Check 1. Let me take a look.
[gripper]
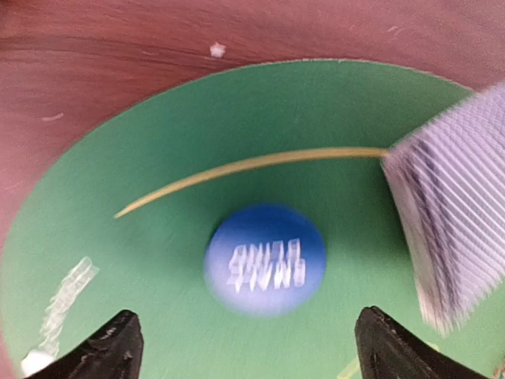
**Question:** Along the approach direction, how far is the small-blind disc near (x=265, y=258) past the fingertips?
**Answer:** around 23 millimetres

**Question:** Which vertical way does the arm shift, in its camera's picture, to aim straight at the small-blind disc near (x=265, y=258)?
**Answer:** up

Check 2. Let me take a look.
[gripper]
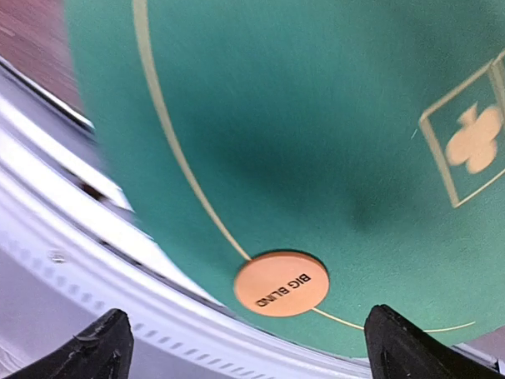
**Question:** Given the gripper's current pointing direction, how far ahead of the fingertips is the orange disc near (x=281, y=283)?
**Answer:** around 41 millimetres

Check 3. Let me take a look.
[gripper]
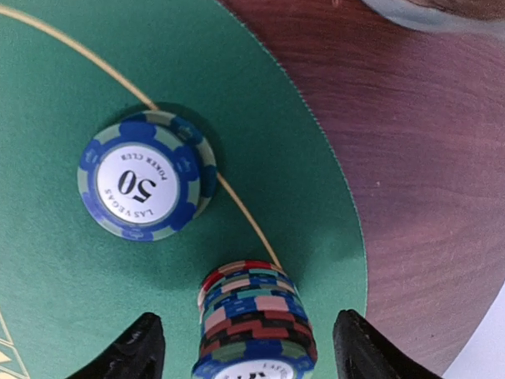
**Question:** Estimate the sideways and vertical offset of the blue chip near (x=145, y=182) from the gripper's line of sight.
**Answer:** 32 millimetres to the left, 53 millimetres up

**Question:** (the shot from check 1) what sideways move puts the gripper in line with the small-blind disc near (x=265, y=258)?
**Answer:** 7 millimetres to the right

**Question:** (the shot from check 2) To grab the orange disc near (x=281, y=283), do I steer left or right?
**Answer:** right

